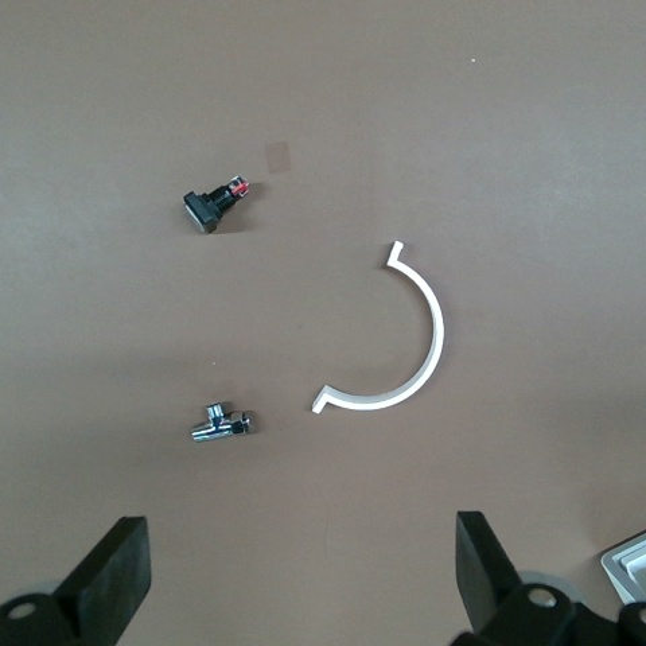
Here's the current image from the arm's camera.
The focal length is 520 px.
Operator: Horizontally, does moving the gripper right lead toward the small metal fitting seen at (221, 424)? Yes or no?
Robot: no
Operator: Would moving the gripper ahead by 30 cm leave its fingertips short of the small metal fitting seen at (221, 424)? Yes or no?
Robot: yes
Operator: If the robot picked up the curved strip seen at (329, 396), which horizontal direction would it need to carry it to reach the small metal fitting seen at (221, 424)?
Robot: left
